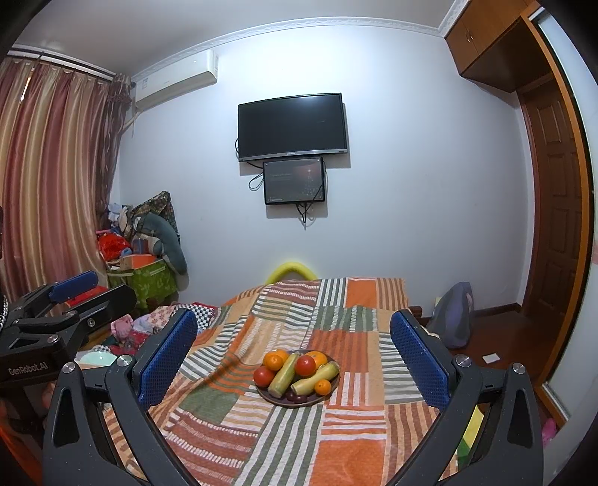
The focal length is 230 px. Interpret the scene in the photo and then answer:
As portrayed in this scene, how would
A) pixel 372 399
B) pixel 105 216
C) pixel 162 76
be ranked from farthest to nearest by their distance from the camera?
pixel 105 216 > pixel 162 76 > pixel 372 399

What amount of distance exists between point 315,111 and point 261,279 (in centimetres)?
124.2

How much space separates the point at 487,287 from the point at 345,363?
1.75 meters

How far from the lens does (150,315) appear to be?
3.569ft

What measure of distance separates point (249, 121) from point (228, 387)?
60.19 inches

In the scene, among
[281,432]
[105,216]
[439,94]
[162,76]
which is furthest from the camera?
[105,216]

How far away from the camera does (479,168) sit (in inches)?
49.10

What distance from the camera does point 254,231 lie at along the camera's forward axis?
63.85 inches

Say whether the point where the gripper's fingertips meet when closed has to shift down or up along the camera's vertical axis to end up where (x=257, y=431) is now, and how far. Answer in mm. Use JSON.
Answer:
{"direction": "down", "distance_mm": 296}

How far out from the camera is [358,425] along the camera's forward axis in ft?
1.01

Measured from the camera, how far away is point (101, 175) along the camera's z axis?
1.45 m

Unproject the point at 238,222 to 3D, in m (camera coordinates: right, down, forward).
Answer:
(-0.387, -0.185, 1.626)

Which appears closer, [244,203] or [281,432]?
[281,432]

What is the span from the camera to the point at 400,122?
130.3 cm

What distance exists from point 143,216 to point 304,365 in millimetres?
1707

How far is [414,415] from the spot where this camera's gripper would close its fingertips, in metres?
0.40

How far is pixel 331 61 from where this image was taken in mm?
1277

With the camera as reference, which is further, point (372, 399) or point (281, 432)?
point (372, 399)

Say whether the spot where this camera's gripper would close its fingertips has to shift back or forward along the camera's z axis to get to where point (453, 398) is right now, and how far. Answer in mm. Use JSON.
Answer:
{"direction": "back", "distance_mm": 80}

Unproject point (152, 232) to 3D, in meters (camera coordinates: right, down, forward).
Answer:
(-1.079, -0.121, 1.549)

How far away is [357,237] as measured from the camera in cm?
151.5

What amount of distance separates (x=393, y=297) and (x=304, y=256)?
34.40 inches

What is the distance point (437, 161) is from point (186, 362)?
1.77m

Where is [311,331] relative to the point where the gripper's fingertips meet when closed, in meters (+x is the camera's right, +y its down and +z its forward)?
(0.055, 0.215, 0.540)

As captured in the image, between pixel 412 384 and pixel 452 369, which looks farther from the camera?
pixel 412 384

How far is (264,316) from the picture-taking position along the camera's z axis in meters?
0.73

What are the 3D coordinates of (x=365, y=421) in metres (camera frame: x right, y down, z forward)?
(0.134, 0.320, 0.321)
